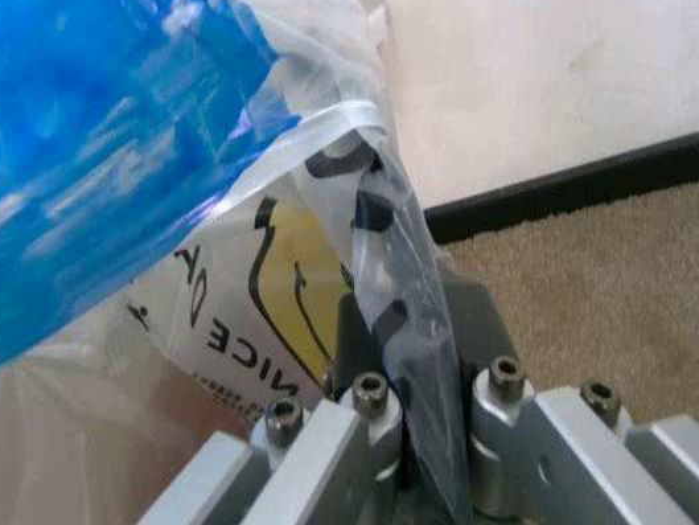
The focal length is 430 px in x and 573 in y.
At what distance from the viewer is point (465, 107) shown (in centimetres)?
43.2

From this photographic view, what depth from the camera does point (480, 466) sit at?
0.09m

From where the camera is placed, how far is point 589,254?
0.51 meters

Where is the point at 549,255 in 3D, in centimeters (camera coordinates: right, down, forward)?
(24.4, -0.6, 51.4)

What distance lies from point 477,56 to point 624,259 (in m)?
0.27

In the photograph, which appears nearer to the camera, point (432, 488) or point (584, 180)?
point (432, 488)

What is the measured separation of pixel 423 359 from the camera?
0.09 meters

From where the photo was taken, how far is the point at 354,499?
78 mm

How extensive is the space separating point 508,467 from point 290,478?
48 mm

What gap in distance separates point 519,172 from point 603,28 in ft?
0.45

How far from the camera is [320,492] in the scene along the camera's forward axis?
0.215ft

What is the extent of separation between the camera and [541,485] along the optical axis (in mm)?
79

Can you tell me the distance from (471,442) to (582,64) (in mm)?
406

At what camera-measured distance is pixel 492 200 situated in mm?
500

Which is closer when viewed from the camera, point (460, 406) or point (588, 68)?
point (460, 406)

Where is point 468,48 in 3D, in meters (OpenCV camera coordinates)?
(0.111, -0.149, 0.396)

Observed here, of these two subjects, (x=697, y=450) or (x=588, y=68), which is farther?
(x=588, y=68)
